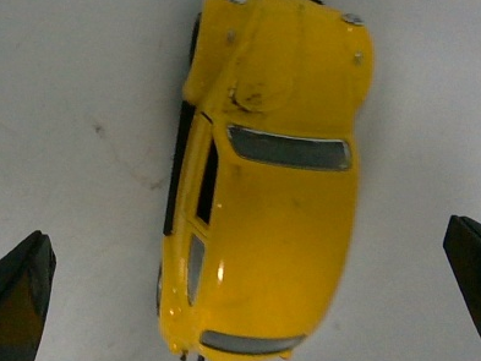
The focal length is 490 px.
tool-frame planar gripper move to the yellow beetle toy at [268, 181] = right by 0.3 inches, up by 0.3 inches
